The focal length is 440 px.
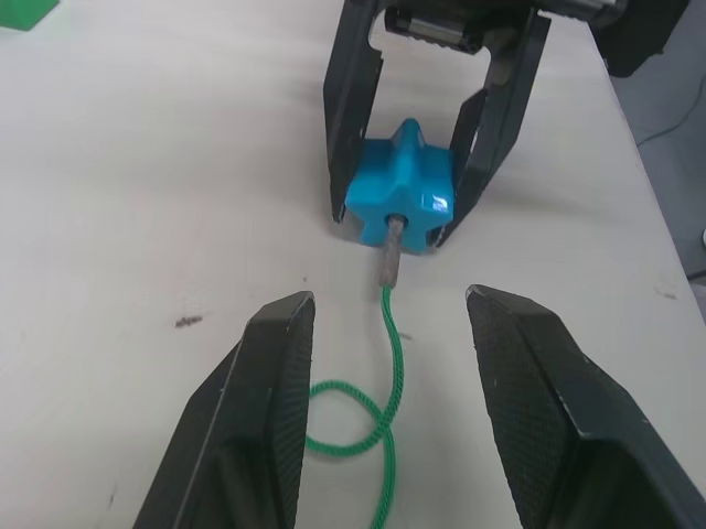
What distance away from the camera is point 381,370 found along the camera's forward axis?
12.0 cm

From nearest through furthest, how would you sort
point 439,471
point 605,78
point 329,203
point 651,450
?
point 651,450
point 439,471
point 329,203
point 605,78

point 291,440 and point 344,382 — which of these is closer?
point 291,440

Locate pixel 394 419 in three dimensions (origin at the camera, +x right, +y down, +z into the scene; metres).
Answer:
(0.011, 0.041, 0.113)

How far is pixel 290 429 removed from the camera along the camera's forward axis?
0.068 m

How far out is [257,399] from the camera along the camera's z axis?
2.42 inches

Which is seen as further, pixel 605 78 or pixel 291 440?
pixel 605 78

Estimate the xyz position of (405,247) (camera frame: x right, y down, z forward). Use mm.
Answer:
(17, -5, 144)

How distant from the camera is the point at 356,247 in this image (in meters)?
0.145

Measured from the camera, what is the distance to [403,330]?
0.128m

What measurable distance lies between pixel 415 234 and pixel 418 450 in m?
0.062

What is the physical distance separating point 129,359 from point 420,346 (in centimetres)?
8.0

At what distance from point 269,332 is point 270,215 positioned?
82mm

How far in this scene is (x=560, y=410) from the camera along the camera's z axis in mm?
59

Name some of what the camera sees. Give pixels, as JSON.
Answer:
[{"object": "lace", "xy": [397, 375]}]

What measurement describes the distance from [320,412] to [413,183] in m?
0.068

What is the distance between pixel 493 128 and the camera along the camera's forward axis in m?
0.129

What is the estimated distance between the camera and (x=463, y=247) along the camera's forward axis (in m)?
0.149
